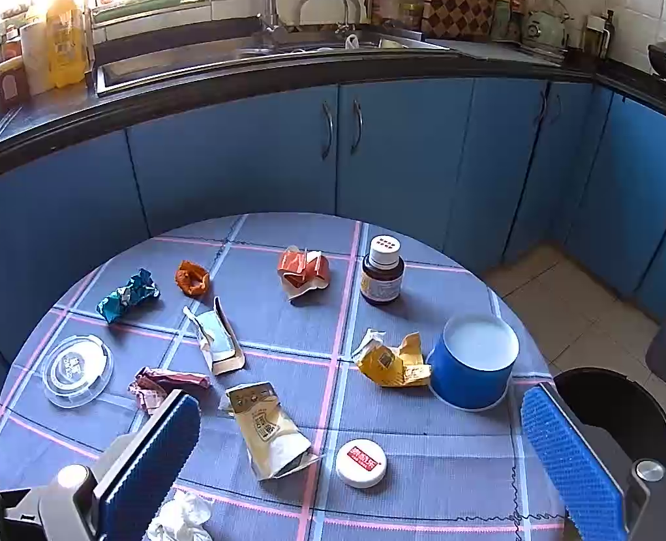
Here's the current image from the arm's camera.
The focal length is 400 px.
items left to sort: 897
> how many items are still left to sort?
There are 897 items left to sort.
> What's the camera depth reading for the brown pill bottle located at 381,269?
~404 mm
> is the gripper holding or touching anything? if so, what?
It isn't holding anything; there's nothing gripped between the jaws.
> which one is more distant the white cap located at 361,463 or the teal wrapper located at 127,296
the teal wrapper
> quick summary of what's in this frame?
A round table with a blue plaid cloth holds crumpled wrappers, lids, a small dark bottle and a blue container, with blue kitchen cabinets and a sink behind it.
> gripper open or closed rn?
Open, jaws wide apart
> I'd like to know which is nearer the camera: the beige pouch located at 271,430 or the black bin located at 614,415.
the beige pouch
